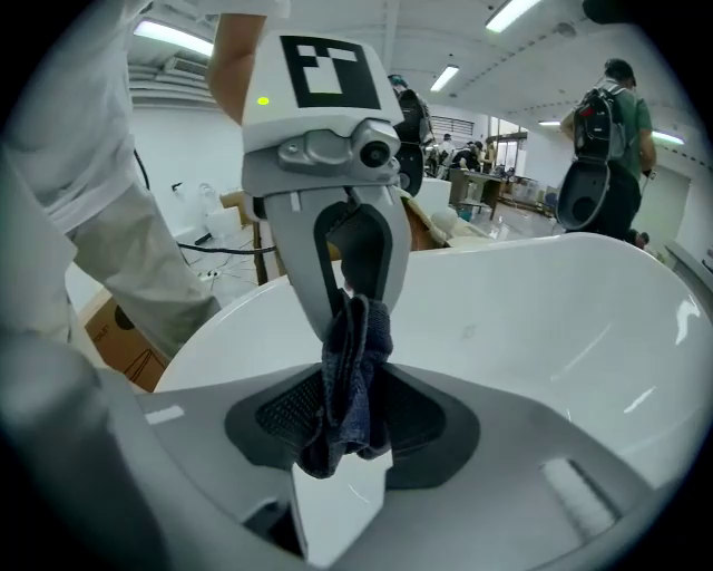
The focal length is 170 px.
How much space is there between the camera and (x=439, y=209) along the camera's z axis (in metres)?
2.084

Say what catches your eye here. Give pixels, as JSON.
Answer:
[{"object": "cloth", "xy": [351, 380]}, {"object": "backpack", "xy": [602, 145]}]

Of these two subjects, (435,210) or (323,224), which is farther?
(435,210)

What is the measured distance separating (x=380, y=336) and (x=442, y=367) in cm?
51.4

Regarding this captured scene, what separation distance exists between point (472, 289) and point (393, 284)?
342mm

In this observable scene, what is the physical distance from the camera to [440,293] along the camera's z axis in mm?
359

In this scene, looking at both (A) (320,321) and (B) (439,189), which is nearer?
(A) (320,321)

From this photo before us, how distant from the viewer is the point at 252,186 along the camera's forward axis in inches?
2.79

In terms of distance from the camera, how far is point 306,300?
0.297 feet

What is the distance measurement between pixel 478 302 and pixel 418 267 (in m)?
0.207

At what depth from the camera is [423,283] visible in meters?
0.345

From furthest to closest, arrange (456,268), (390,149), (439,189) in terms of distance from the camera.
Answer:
(439,189) > (456,268) > (390,149)

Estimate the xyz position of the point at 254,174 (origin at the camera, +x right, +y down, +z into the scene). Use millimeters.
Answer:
(-52, -55, 69)

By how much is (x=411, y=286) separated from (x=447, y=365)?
0.336 meters

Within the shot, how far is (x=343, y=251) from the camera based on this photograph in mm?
140

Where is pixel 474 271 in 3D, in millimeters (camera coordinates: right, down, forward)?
(262, -25, 332)

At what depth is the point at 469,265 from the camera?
326 mm

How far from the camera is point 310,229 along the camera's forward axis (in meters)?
0.087
